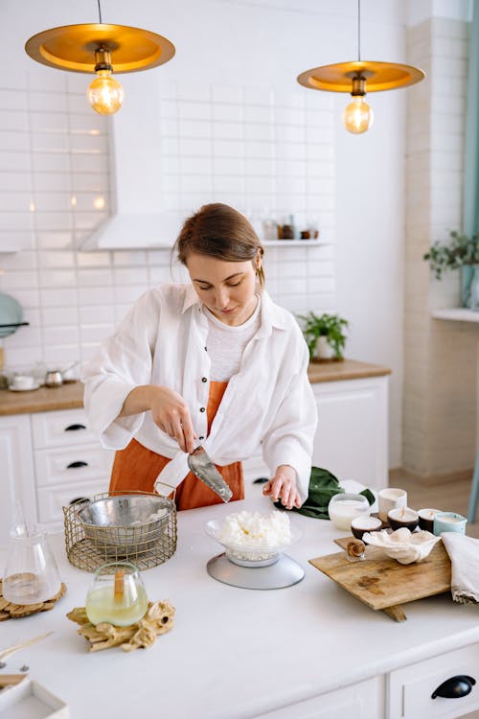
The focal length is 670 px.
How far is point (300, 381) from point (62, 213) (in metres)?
2.21

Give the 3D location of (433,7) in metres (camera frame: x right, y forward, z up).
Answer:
(1.21, 4.19, 2.19)

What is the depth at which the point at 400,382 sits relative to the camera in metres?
4.74

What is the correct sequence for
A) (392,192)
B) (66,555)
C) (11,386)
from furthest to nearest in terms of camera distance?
(392,192) → (11,386) → (66,555)

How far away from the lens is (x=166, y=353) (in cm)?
190

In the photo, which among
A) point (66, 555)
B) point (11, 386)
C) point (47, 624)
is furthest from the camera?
point (11, 386)

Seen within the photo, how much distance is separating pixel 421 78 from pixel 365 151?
241 centimetres

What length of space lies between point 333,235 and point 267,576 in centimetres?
321

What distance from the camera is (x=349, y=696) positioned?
124 centimetres

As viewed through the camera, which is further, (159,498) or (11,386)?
(11,386)

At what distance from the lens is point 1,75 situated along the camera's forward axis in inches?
136

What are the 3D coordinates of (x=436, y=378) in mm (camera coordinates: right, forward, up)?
(1332, 4559, -126)

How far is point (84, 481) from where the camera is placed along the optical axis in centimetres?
335

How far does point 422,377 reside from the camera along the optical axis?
15.0 ft

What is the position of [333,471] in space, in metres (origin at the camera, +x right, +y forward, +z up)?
(0.54, 3.88, -0.64)

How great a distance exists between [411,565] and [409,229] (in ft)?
11.4

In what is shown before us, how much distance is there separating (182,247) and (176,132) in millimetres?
2192

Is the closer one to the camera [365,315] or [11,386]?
[11,386]

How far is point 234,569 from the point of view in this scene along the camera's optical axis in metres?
1.55

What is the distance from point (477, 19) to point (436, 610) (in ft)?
13.1

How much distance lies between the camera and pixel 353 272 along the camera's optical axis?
4523 mm

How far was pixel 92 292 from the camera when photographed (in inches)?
150

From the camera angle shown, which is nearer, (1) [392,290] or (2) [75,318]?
(2) [75,318]
